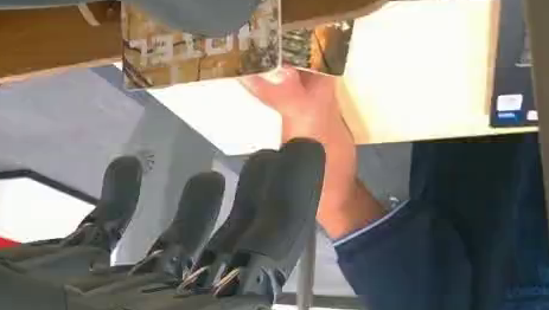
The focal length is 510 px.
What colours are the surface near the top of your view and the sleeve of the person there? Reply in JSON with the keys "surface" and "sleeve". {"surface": "brown wood and pale cream", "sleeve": "dark blue"}
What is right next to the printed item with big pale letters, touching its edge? A person's hand
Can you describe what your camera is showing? Dark gripper fingers are at the lower left, and beyond them a person's hand with a dark blue sleeve is by a brownish printed card or booklet with large pale letters, at a wooden and pale surface.
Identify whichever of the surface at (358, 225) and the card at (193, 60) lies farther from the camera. The surface at (358, 225).
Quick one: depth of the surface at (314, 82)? Roughly 35.6 cm.
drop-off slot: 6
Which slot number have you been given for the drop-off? Slot 6
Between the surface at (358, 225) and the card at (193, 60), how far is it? Roughly 37.6 cm.
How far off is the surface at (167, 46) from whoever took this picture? Roughly 14.7 cm.
